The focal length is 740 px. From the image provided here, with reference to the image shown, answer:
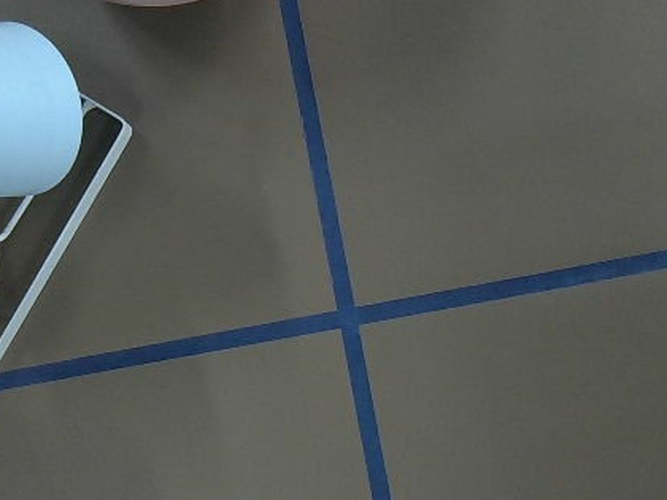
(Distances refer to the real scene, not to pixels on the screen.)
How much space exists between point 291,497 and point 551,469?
0.140 meters

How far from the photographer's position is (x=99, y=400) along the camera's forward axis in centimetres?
39.7

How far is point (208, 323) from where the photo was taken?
401 millimetres

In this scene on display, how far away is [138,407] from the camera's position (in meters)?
0.397

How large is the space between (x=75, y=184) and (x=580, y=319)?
0.283 meters

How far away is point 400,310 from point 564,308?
0.284 feet

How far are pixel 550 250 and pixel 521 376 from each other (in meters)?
0.070

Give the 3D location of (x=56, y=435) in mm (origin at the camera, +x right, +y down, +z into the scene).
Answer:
(-153, 103, 396)

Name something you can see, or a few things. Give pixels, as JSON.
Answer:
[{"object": "wire rack", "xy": [34, 296]}]

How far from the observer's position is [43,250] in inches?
15.78

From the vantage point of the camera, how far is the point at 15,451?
15.56 inches

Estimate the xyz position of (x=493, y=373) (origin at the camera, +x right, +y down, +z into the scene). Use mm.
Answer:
(85, 67, 399)

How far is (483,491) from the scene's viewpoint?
39.5 centimetres

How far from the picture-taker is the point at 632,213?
0.406 metres

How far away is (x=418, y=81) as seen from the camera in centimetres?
41.0
